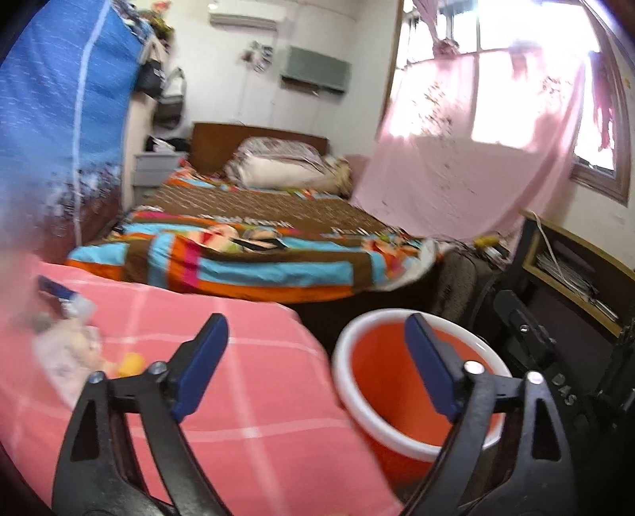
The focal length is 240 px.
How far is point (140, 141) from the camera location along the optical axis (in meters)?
1.585

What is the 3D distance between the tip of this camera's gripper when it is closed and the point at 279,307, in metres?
0.226

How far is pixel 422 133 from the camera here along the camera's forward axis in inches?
50.31

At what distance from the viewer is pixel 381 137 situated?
5.250 feet

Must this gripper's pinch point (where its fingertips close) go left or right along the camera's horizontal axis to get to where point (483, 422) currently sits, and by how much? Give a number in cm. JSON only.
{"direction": "right", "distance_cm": 4.8}

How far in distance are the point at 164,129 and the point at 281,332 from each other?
2.517m

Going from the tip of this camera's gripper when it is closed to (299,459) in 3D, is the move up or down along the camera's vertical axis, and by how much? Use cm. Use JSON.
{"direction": "down", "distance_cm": 11.3}

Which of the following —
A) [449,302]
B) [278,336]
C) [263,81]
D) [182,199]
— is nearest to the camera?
[278,336]

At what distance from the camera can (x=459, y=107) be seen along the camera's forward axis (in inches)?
38.93

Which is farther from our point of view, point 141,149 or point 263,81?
point 263,81

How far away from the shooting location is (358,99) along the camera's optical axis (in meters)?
1.997

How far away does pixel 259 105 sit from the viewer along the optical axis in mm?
2120

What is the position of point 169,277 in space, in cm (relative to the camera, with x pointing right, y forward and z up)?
(-32.0, 47.6, -5.3)

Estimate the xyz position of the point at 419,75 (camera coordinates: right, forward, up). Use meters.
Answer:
(0.734, 1.238, 1.231)

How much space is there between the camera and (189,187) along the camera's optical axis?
1486mm

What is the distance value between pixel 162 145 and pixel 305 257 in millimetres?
1900

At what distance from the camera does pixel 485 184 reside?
89.6 cm

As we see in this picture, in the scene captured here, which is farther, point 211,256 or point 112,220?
point 112,220

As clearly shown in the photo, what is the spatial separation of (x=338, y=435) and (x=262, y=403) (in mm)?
71

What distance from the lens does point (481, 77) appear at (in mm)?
801

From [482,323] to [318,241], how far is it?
635mm

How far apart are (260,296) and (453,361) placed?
1.742 feet

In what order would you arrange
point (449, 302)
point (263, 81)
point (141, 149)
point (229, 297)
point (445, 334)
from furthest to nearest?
point (263, 81)
point (141, 149)
point (449, 302)
point (229, 297)
point (445, 334)

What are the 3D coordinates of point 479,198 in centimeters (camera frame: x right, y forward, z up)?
(78.0, 93.4, 25.8)

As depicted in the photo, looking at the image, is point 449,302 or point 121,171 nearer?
point 449,302

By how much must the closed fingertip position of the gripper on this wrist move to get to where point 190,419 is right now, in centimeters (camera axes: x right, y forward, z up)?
(-9.0, 0.1, -8.7)

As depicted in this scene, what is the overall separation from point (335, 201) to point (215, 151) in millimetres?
1268
